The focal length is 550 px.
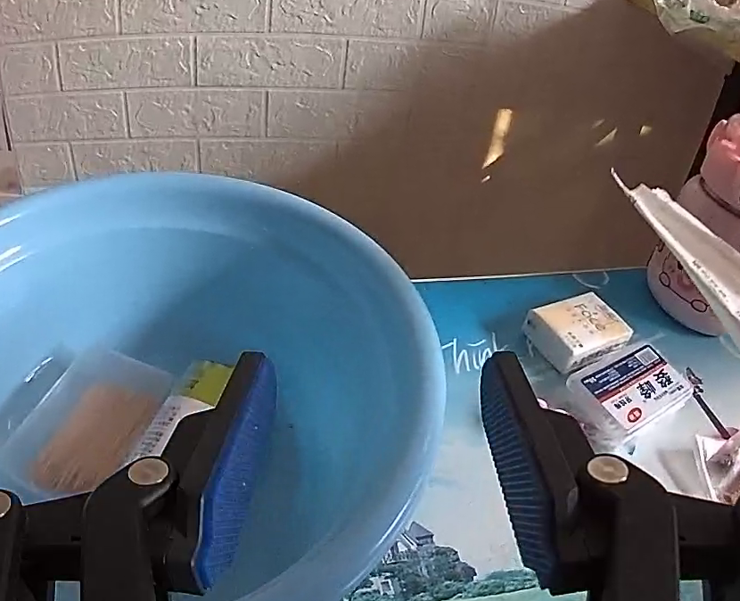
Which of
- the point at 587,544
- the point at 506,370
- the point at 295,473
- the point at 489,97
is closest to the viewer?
the point at 587,544

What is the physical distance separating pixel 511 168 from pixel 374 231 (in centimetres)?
23.5

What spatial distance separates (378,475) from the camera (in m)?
0.170

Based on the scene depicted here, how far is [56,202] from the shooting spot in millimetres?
260

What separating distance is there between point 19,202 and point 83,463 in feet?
0.458

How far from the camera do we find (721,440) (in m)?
0.298

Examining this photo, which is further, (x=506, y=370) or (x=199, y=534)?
(x=506, y=370)

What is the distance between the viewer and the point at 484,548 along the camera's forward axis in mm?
242

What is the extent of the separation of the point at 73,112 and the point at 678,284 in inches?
29.45

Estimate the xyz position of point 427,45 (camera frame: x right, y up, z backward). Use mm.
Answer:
(75, 331, -661)

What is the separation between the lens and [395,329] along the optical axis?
8.85 inches

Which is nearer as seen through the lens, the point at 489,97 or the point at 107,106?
the point at 107,106

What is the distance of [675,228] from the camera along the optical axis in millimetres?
203

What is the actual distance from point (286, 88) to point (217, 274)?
0.466 meters

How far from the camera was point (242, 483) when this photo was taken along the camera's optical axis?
9.4 cm

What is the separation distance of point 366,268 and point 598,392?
0.506 feet

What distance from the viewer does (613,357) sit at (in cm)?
31.7

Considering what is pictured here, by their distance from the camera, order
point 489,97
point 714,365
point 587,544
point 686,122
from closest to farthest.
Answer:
point 587,544 → point 714,365 → point 489,97 → point 686,122

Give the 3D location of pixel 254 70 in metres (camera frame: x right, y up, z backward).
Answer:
(-0.152, 0.294, -0.657)

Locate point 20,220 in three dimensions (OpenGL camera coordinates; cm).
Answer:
(-18.6, 3.6, -24.7)

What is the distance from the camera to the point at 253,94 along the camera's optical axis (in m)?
0.679

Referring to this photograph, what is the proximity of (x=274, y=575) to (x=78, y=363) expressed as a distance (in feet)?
0.527

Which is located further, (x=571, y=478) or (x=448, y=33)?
(x=448, y=33)
